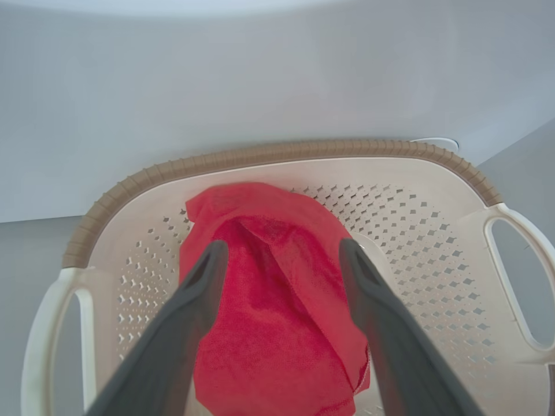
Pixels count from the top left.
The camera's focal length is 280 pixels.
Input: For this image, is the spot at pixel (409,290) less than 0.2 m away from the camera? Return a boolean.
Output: False
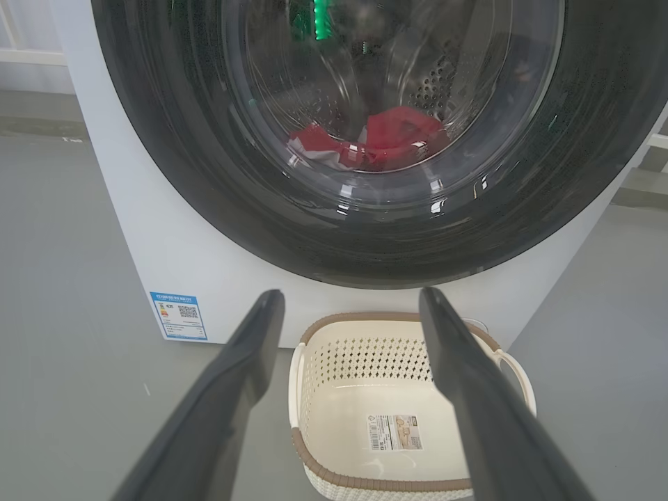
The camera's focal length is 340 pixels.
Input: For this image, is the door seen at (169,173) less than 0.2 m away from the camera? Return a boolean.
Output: False
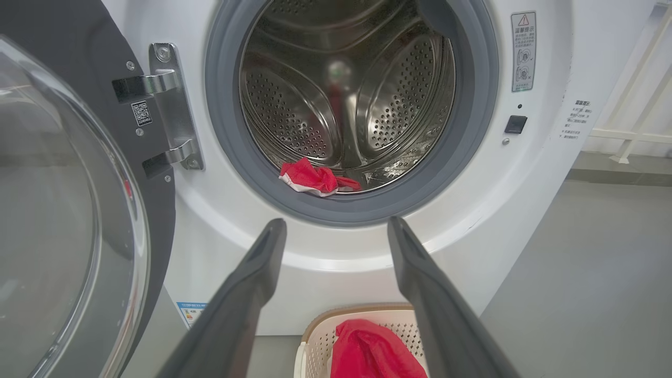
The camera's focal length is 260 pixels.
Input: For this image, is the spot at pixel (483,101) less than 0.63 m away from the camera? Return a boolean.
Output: True
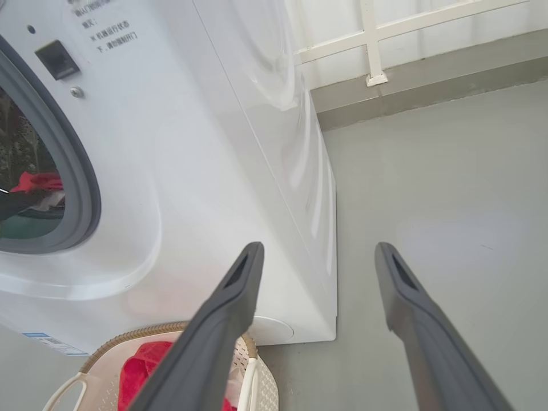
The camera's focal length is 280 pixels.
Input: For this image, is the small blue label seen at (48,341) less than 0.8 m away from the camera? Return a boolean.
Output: True
